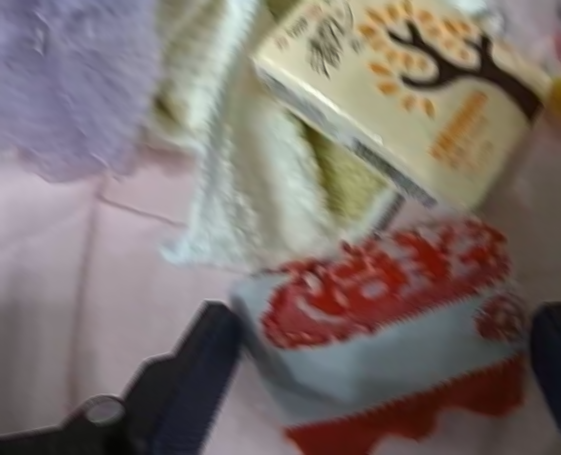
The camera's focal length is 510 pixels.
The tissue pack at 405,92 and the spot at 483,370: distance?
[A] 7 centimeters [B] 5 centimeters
[A] 7 centimeters
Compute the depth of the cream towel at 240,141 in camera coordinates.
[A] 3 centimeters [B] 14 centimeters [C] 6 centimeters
[B] 14 centimeters
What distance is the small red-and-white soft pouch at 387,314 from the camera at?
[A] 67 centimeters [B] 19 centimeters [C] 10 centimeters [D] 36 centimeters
[C] 10 centimeters
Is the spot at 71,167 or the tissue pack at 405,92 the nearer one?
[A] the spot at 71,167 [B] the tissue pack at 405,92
[B] the tissue pack at 405,92
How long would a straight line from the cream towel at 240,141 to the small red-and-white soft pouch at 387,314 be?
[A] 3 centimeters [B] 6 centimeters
[B] 6 centimeters
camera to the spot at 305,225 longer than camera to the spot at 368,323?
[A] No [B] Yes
[B] Yes
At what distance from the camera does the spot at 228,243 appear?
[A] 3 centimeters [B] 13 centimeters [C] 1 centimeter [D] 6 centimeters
[B] 13 centimeters
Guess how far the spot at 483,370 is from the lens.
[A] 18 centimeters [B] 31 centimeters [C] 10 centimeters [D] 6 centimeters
[C] 10 centimeters
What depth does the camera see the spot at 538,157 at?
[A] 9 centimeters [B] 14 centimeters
[B] 14 centimeters
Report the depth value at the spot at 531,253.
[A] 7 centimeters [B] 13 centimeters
[B] 13 centimeters
